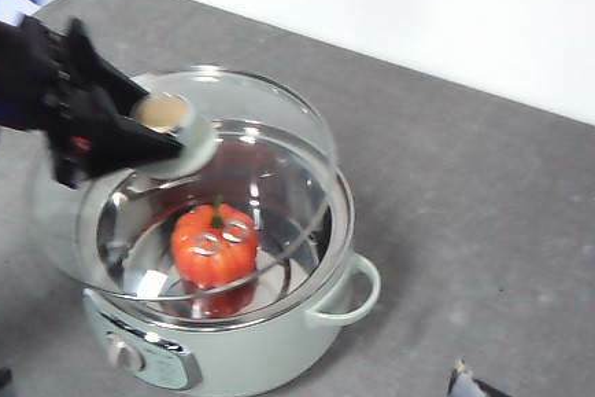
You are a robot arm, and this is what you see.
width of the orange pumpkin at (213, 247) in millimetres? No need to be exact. 77
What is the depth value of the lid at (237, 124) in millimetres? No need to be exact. 571
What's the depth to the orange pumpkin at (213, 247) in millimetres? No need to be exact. 536
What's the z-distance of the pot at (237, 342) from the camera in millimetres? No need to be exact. 469
